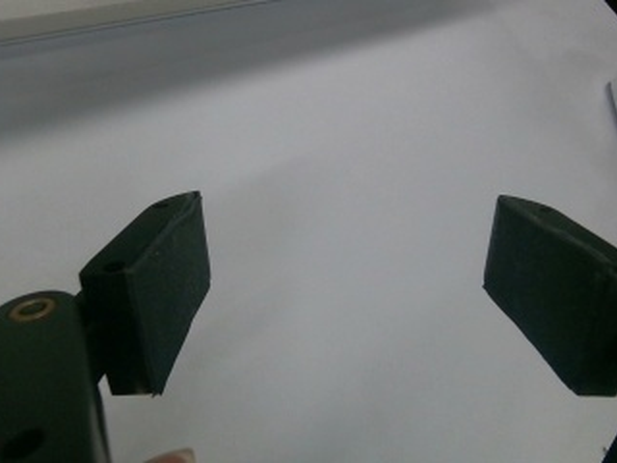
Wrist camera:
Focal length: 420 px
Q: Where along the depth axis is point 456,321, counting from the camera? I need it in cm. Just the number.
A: 21.0
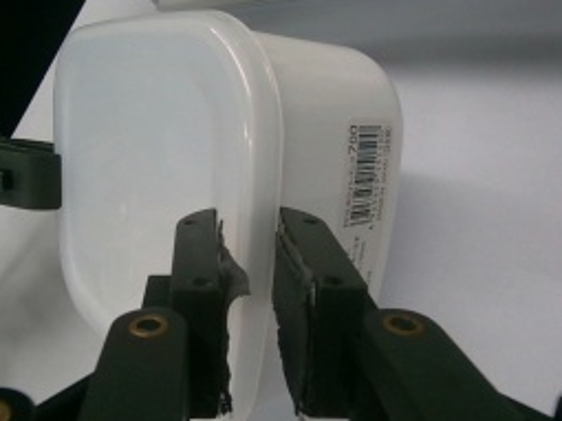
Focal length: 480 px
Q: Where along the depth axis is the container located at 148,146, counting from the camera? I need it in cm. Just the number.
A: 15.5
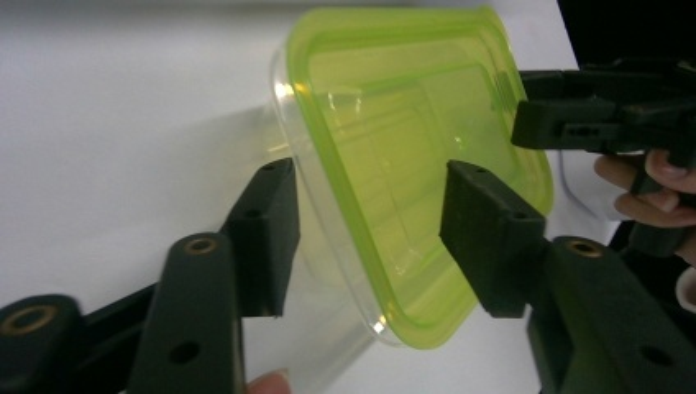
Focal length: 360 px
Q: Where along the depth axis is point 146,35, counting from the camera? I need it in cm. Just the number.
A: 11.9
